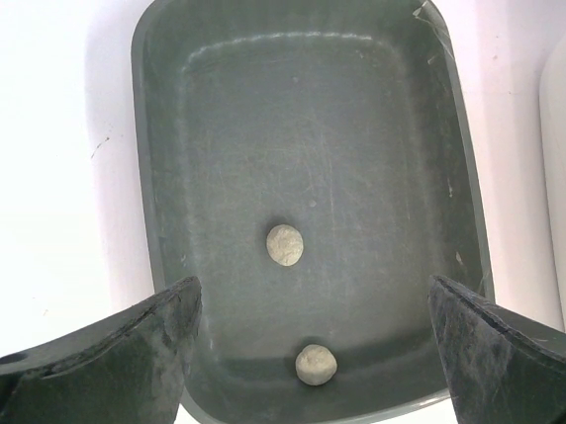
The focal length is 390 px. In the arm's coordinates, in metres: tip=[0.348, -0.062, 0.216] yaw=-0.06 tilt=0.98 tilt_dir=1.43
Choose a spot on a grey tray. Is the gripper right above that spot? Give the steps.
Grey tray: pixel (317, 128)
Spot straight below the gripper: (290, 281)
Offset right in the picture ~ 0.024 m
Offset up in the picture ~ 0.141 m
Picture right, in the arm's axes = (cos(yaw), sin(yaw)) = (cos(-0.06), sin(-0.06)) = (0.998, -0.060)
Picture up, in the arm's axes = (-sin(yaw), cos(yaw)) = (0.060, 0.998)
Move = offset right * picture right + offset up * picture up = 0.024 * (0.998, -0.060) + 0.141 * (0.060, 0.998) = (0.032, 0.139) m
Target = tip + move = (0.348, -0.062) + (0.032, 0.139) = (0.380, 0.077) m
Distance to move = sqrt(0.032**2 + 0.139**2) = 0.143 m
Lined up (within 0.02 m)? 0.143 >= 0.02, so no
